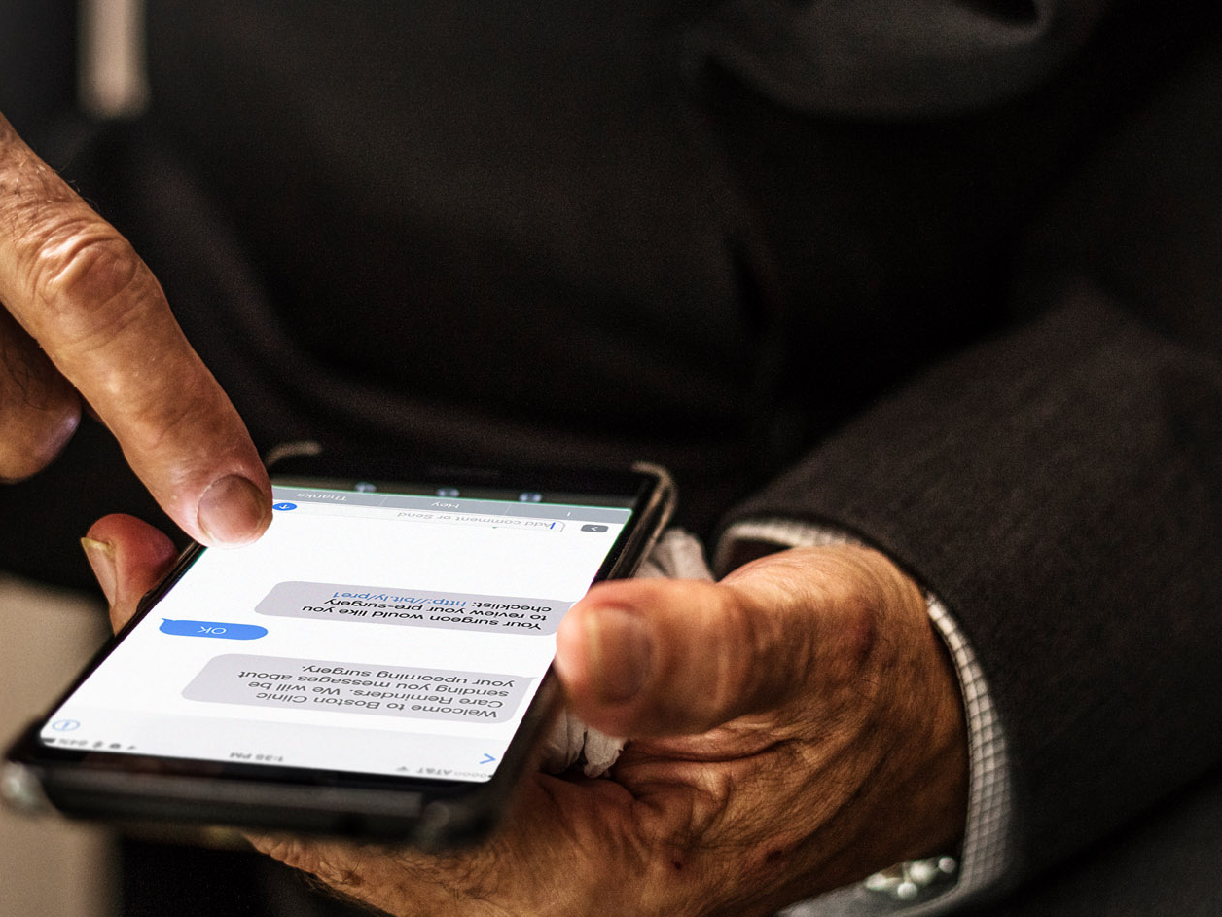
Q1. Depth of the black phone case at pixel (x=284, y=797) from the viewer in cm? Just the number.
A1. 21.4

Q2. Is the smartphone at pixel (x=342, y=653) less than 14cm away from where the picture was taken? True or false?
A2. false

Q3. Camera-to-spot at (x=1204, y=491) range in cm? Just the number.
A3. 34.8

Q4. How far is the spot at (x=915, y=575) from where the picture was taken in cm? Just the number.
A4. 31.1

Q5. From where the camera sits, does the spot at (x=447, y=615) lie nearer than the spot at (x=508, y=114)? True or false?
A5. true

